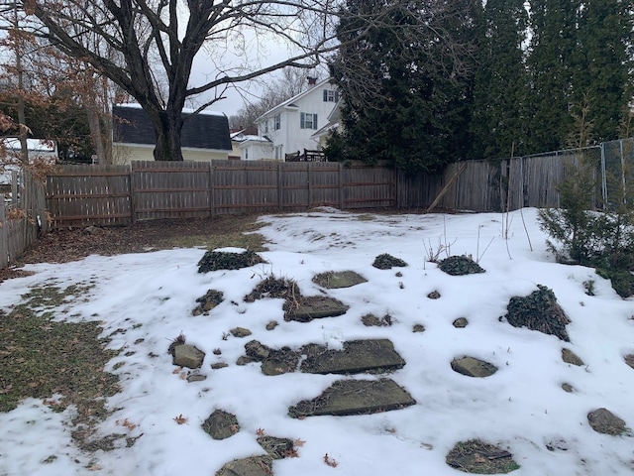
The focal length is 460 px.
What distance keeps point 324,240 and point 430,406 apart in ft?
18.9

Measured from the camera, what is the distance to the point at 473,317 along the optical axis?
4.04m

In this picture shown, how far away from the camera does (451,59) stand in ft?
48.9

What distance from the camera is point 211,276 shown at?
4.91 meters

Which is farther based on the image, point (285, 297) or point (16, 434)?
point (285, 297)

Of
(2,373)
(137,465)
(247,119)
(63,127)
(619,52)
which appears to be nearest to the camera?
(137,465)

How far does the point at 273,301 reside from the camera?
4.33m

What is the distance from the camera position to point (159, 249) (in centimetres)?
930

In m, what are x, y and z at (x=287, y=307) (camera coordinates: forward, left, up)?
(4.22, 0.27, -0.65)

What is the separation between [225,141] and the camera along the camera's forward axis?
96.1ft

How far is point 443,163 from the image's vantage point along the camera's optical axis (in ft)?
52.4

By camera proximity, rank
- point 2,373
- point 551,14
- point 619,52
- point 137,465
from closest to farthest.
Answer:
point 137,465, point 2,373, point 619,52, point 551,14

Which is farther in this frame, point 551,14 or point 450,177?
point 450,177

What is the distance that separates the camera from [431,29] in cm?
1371

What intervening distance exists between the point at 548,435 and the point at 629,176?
12.6 ft

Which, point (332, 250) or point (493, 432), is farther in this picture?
point (332, 250)

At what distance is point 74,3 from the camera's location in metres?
11.8

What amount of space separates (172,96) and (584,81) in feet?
37.4

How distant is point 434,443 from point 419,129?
45.5ft

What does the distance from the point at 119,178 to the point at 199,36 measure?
491cm

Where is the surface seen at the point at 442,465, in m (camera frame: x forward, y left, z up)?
(2.54, -0.70, -1.27)

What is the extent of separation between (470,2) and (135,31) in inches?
420

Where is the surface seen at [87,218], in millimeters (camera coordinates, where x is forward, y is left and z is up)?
(13172, 6628, 558)
